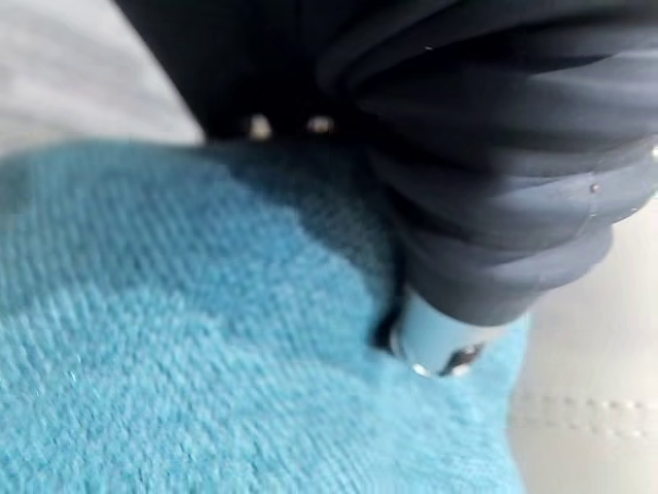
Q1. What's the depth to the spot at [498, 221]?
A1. Depth: 7.6 centimeters.

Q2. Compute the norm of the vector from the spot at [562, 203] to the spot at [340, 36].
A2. Approximately 6.6 centimeters.

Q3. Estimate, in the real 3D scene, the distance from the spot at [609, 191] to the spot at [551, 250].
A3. Looks like 1.7 centimeters.

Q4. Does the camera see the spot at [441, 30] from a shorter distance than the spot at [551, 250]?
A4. Yep

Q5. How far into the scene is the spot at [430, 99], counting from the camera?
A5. Somewhere near 7.2 centimeters.

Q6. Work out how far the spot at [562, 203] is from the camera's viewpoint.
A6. The depth is 7.4 centimeters.

